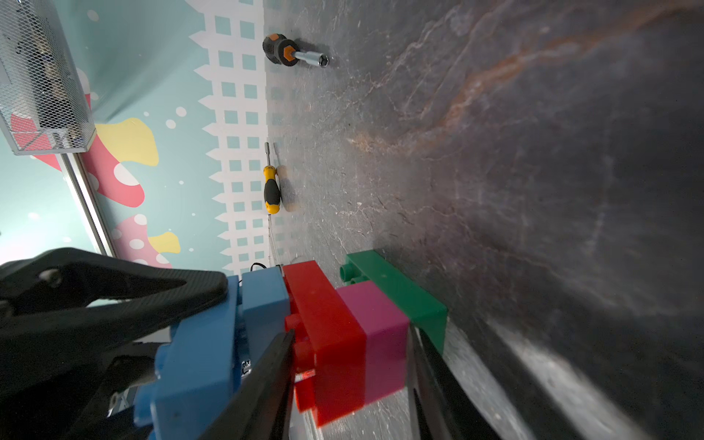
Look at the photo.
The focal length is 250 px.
Which is the closer of the two, the spot at pixel (x=530, y=333) or the spot at pixel (x=72, y=131)?
A. the spot at pixel (x=72, y=131)
B. the spot at pixel (x=530, y=333)
B
Which is the closer of the two, the spot at pixel (x=257, y=76) or the spot at pixel (x=451, y=255)?
A. the spot at pixel (x=257, y=76)
B. the spot at pixel (x=451, y=255)
B
Which is the closer of the two, the spot at pixel (x=405, y=337) or the spot at pixel (x=542, y=219)?
A. the spot at pixel (x=542, y=219)
B. the spot at pixel (x=405, y=337)
A
Is the spot at pixel (x=467, y=303) in excess of 40 millimetres from the lens?
A. Yes
B. No
A
Roughly how far is the spot at pixel (x=451, y=255) from the spot at pixel (x=405, y=337) in the actual scene?
A. 73 millimetres
B. 35 millimetres
B
Please give distance of the spot at pixel (x=72, y=131) from the spot at pixel (x=530, y=333).
A. 1264 millimetres
B. 352 millimetres
C. 667 millimetres
C
How far from the spot at pixel (x=542, y=219) is the spot at pixel (x=257, y=76)?
A. 332 millimetres
B. 159 millimetres
C. 693 millimetres
C
